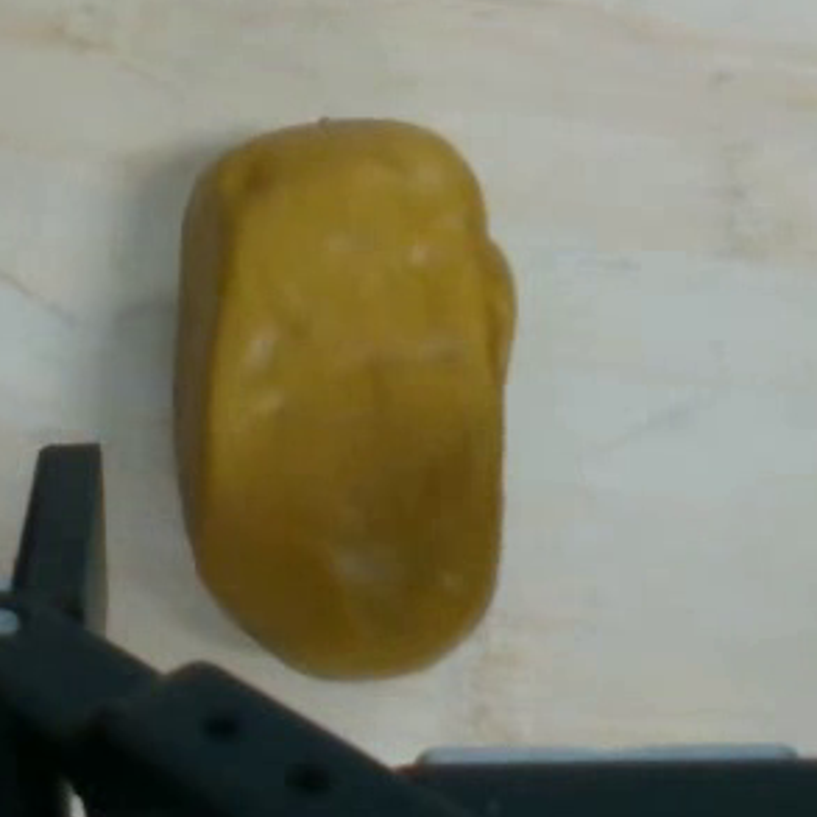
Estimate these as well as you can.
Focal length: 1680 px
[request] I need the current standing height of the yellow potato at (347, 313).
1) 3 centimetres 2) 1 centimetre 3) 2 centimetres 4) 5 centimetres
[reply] 4)
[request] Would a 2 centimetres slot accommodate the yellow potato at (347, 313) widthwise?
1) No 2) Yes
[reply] 1)
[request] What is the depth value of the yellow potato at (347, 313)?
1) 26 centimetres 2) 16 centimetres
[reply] 1)
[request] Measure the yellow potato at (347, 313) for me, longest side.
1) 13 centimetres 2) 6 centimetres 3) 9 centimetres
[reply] 3)
